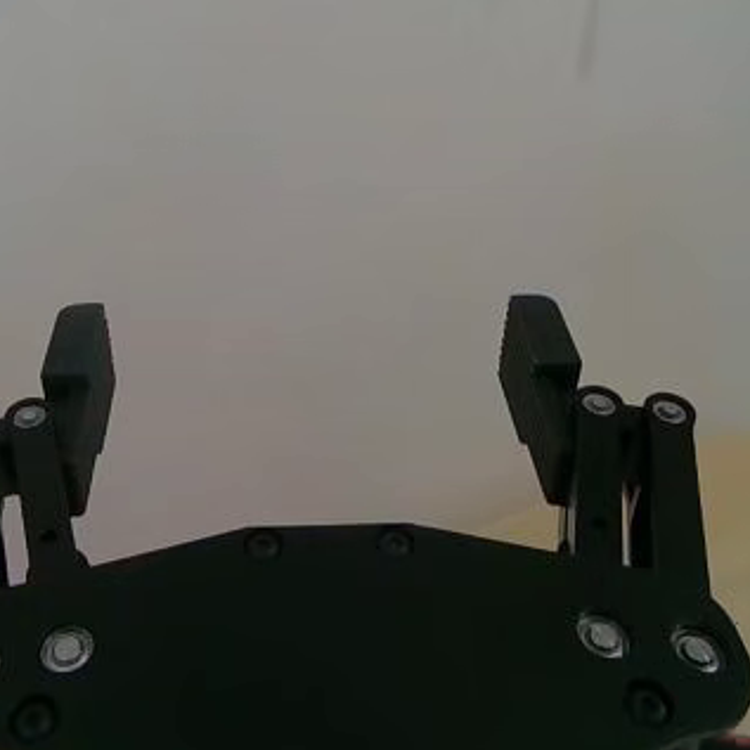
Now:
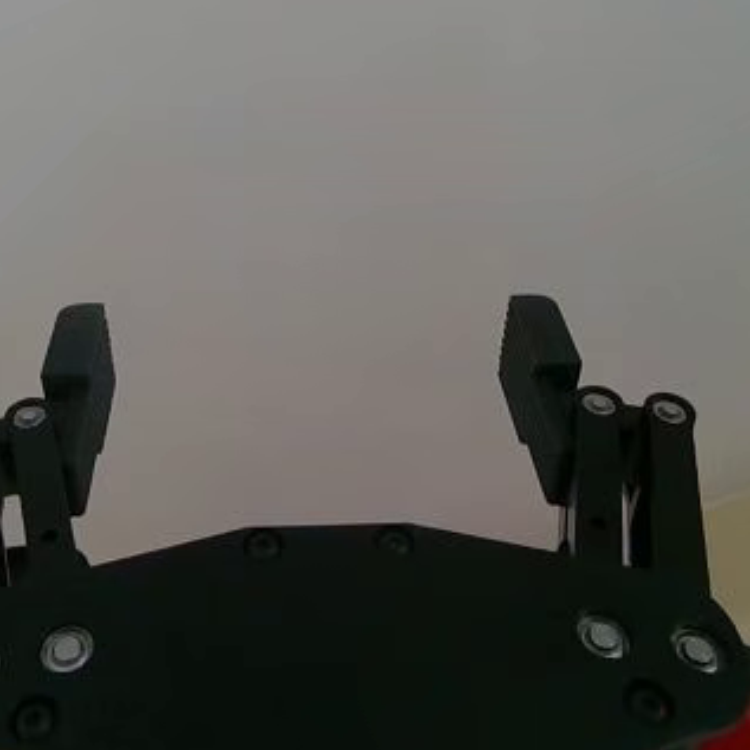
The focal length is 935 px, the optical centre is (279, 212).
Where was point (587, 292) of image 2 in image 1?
[402, 304]
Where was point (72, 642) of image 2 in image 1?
on the gripper
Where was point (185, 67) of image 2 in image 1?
out of view
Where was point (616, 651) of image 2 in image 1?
on the gripper
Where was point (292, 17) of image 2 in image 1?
[77, 9]
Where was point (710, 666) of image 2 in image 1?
on the gripper
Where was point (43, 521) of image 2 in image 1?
on the gripper
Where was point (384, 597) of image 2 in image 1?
on the gripper
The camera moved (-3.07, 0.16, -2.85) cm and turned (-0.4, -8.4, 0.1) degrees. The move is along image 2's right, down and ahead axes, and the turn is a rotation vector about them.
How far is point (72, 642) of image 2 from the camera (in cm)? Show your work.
Match in image 1: it moves with the camera, so can't triangulate
Depth: about 10.2 cm
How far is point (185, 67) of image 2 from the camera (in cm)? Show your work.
Match in image 1: out of view, so can't triangulate
Depth: about 38.7 cm
